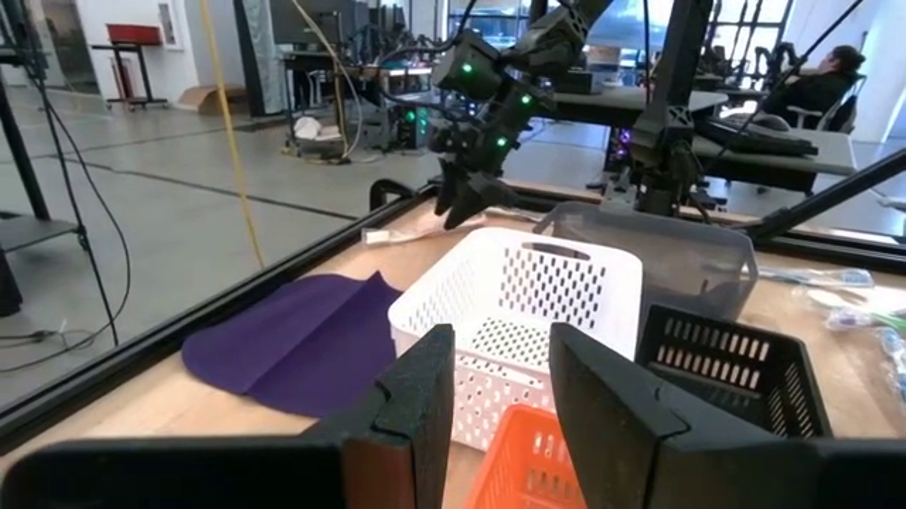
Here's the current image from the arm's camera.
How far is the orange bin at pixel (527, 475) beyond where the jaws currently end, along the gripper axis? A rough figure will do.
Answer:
about 10 centimetres
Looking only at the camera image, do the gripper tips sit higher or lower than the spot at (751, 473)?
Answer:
higher
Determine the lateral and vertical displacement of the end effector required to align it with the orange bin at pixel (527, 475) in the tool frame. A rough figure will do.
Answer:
3 centimetres right / 15 centimetres down
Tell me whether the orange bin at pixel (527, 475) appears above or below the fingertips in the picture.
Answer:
below
